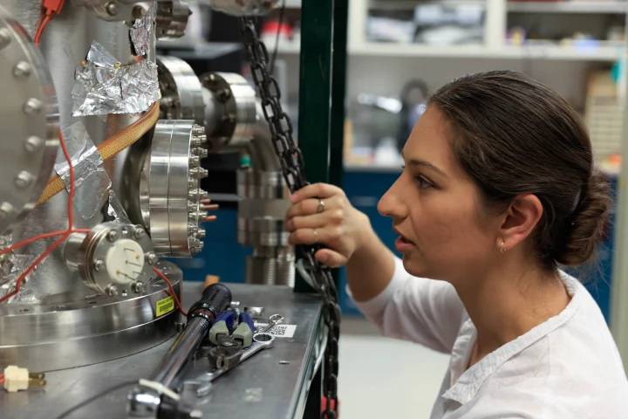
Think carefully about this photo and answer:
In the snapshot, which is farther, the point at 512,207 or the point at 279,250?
the point at 279,250

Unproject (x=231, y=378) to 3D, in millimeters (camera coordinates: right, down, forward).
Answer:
(-87, 178, 788)

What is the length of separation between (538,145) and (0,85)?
67cm

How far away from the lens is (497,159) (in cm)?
100

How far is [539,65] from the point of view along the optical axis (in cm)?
444

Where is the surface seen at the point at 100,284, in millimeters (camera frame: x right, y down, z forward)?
(-225, 79, 790)

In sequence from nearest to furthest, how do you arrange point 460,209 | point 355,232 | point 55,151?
1. point 55,151
2. point 460,209
3. point 355,232

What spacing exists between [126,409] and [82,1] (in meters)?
0.41

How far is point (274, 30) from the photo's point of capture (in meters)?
4.36

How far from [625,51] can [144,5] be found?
380cm

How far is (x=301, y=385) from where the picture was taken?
0.82 m

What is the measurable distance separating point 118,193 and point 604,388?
0.67 metres

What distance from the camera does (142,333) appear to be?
87cm

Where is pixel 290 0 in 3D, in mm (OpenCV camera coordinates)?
(-119, -1035, 3705)

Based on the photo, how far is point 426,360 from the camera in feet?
12.1

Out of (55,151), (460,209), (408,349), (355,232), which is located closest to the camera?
(55,151)

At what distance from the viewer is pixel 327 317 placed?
1.14m

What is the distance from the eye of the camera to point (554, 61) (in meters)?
4.51

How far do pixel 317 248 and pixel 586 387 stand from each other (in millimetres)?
440

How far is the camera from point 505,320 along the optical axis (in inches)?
42.8

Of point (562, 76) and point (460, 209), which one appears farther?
point (562, 76)

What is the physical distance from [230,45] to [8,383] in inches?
118

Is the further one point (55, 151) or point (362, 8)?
point (362, 8)
